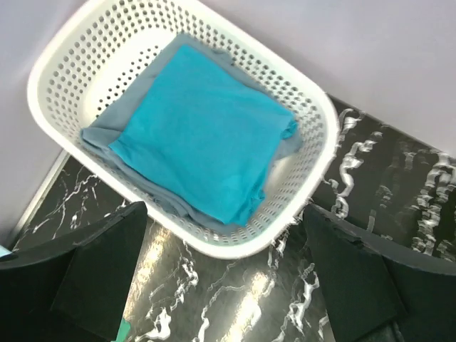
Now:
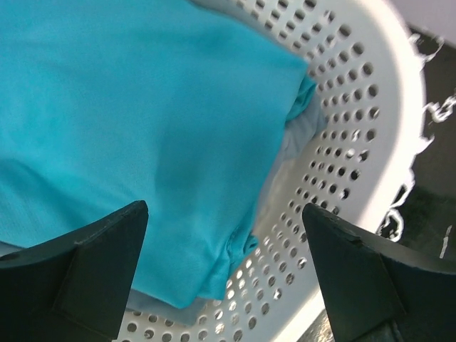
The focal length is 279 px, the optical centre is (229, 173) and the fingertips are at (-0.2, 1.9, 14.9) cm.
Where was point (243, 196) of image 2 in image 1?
[259, 168]
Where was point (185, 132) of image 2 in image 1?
[234, 138]
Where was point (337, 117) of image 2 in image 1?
[306, 140]
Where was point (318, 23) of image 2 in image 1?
[297, 97]
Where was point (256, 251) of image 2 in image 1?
[264, 207]
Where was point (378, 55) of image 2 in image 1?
[320, 111]
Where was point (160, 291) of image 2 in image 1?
[216, 213]
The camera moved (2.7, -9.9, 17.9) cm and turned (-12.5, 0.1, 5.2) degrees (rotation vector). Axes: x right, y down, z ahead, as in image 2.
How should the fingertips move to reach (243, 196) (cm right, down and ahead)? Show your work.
In image 1: (259, 168)
Lens distortion: small
Corrected for the turn = (259, 168) rotated by (12.5, -0.1, -5.2) degrees = (256, 103)
Parallax in y = 103 - 196 = -93 px
Pixels from centre = 103 - 173 = -70 px
Depth = (focal length * move down - pixels from centre * move ahead) / parallax = (279 * (-9.9) - (-70) * 17.9) / (-93) = (-2762.1 - (-1253)) / (-93) = -1509.1 / (-93) = 16.2 cm
Right of the camera = (x - centre x) * depth / focal length = (243 - 229) * 16.2 / 279 = 0.8 cm
Down from the camera = (y - centre y) * depth / focal length = (196 - 173) * 16.2 / 279 = 1.3 cm
Offset = (right, down, depth) - fingertips = (0.8, 1.3, 16.2) - (-0.2, 1.9, 14.9) = (1.0, -0.6, 1.3) cm
Between the fingers? maybe
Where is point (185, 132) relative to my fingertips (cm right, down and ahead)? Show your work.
In image 1: (234, 138)
Lens distortion: small
Corrected for the turn = (234, 138) rotated by (12.5, -0.1, -5.2) degrees = (228, 73)
Parallax in y = 73 - 132 = -59 px
Pixels from centre = 73 - 173 = -100 px
Depth = (focal length * move down - pixels from centre * move ahead) / parallax = (279 * (-9.9) - (-100) * 17.9) / (-59) = (-2762.1 - (-1790)) / (-59) = -972.1 / (-59) = 16.5 cm
Right of the camera = (x - centre x) * depth / focal length = (185 - 229) * 16.5 / 279 = -2.6 cm
Down from the camera = (y - centre y) * depth / focal length = (132 - 173) * 16.5 / 279 = -2.4 cm
Offset = (right, down, depth) - fingertips = (-2.6, -2.4, 16.5) - (-0.2, 1.9, 14.9) = (-2.4, -4.3, 1.6) cm
Between the fingers? no
